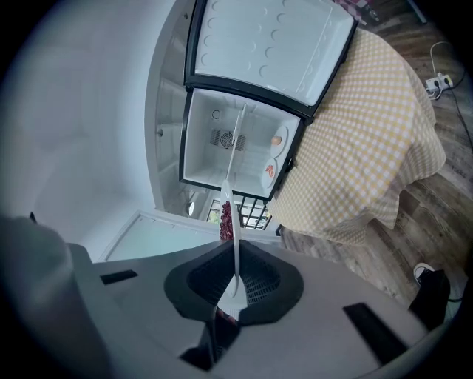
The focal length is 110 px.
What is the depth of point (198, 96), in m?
0.343
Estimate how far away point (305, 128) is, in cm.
39.3
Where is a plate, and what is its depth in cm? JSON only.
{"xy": [270, 172], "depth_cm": 53.7}
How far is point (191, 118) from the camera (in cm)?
37.2
